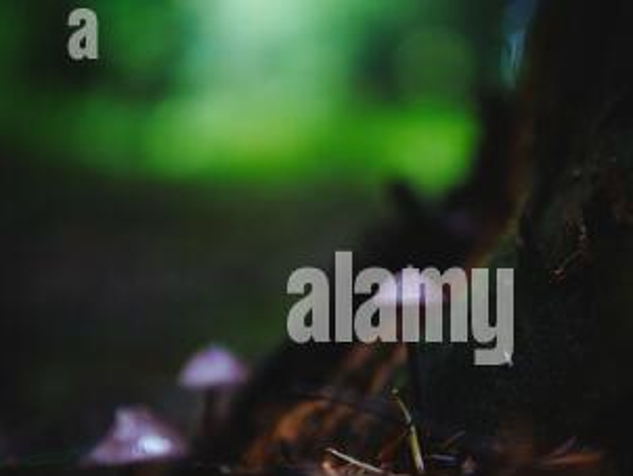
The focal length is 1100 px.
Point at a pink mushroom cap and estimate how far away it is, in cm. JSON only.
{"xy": [409, 290], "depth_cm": 26.5}
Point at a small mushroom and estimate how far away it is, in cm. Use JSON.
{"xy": [128, 456], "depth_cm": 27.3}
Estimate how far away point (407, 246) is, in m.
0.337
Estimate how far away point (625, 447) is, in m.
0.203
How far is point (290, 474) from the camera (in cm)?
21.0
